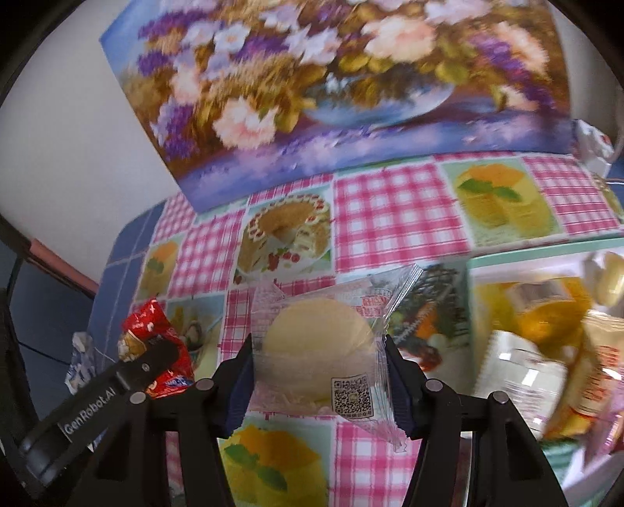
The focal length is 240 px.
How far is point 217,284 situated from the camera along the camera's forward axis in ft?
0.879

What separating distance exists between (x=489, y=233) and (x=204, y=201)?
14.84 inches

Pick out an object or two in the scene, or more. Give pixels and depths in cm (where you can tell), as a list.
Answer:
- pink-checked cloth [394, 218]: 21.8 cm
- clear-wrapped round cake [318, 343]

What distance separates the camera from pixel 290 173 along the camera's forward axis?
11.27 inches

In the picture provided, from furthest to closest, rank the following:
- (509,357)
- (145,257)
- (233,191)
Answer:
1. (145,257)
2. (233,191)
3. (509,357)

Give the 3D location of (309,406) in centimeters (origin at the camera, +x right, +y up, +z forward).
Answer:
(-0.3, -6.1, 9.8)

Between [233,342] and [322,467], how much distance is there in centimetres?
14.6

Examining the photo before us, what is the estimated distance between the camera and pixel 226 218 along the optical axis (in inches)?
12.56

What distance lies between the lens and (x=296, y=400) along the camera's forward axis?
100 mm

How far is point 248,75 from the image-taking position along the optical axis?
189mm

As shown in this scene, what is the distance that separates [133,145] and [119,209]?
0.245 meters

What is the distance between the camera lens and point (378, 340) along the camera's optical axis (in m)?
0.102

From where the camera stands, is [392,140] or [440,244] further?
[392,140]

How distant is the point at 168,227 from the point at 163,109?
9.20 inches

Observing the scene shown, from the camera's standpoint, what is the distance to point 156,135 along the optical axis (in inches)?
9.72

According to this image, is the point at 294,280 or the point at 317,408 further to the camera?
the point at 294,280

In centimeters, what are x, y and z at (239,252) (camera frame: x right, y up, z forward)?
(-9.2, 2.7, 27.6)

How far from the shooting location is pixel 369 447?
5.55 inches
